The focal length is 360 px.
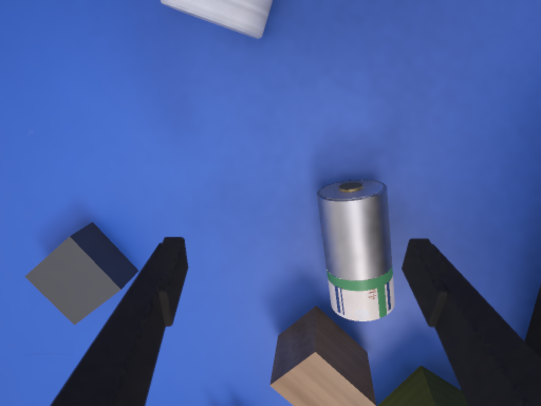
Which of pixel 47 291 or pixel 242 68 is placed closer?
pixel 242 68

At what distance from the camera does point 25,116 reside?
15.9cm

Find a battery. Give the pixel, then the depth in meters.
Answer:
(357, 248), 0.130 meters

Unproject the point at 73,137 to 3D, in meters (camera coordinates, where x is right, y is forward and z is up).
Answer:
(-0.087, 0.159, 0.029)

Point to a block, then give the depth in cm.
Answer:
[321,365], 14.3 cm

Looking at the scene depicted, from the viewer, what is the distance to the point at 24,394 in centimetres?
21.6

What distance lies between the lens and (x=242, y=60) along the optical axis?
140mm

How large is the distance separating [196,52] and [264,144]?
0.145 ft

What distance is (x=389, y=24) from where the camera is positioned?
12.9cm

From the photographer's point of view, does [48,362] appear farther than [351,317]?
Yes

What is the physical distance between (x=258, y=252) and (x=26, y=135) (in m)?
0.116

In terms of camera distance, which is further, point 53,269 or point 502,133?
point 53,269

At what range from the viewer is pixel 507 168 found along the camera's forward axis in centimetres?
14.0

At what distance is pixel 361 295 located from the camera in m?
0.136

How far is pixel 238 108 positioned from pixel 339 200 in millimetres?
56

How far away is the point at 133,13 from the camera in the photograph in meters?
0.139

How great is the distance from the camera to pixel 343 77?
137 mm

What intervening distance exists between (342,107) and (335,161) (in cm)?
2.1

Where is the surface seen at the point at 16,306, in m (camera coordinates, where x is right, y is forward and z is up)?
(-0.137, 0.194, -0.055)
